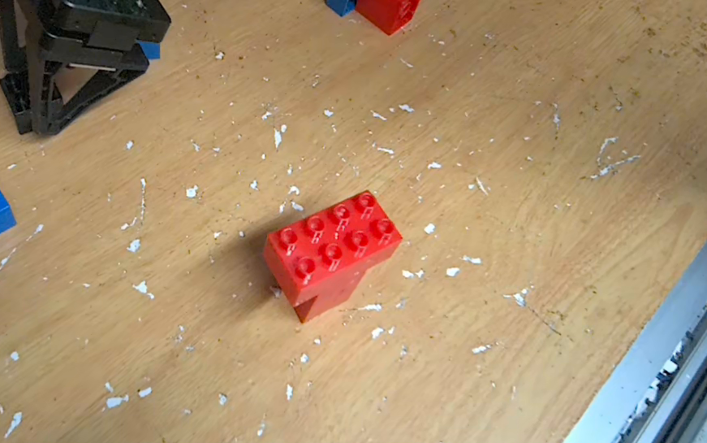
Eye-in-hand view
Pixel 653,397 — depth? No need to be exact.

Somewhere near 37 cm.

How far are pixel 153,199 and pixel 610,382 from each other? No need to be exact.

Just about 28 cm.

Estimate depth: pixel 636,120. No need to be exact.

About 49 cm.

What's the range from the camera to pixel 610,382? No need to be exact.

Maybe 37 cm.

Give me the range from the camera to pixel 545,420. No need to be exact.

The camera is 34 cm from pixel 545,420.

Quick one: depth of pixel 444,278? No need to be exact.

It's about 36 cm away.

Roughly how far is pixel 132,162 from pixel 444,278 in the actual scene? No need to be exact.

I'd say 20 cm.

